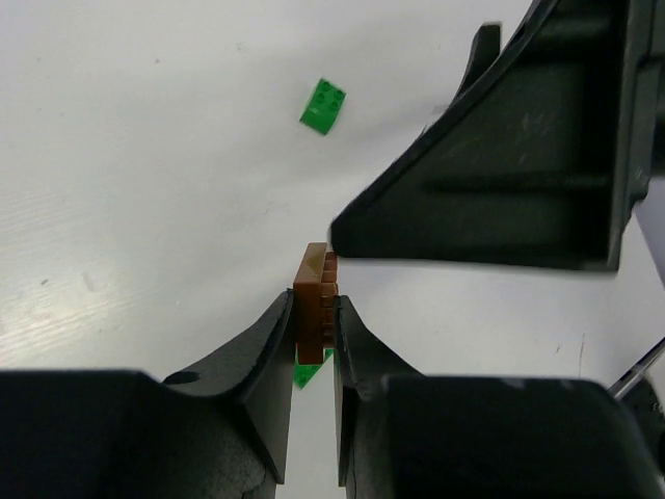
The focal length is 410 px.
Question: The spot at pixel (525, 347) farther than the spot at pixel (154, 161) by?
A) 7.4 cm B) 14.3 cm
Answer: B)

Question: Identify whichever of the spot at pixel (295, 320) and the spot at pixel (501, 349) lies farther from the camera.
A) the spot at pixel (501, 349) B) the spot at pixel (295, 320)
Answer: A)

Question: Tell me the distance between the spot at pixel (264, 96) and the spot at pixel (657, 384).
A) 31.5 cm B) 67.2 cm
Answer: B)

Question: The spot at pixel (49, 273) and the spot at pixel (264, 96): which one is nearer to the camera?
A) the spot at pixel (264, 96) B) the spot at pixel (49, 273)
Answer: B)

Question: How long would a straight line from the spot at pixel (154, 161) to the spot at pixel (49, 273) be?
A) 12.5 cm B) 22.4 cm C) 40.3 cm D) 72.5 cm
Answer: A)

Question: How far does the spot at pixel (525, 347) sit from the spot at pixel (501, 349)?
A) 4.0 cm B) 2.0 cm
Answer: A)

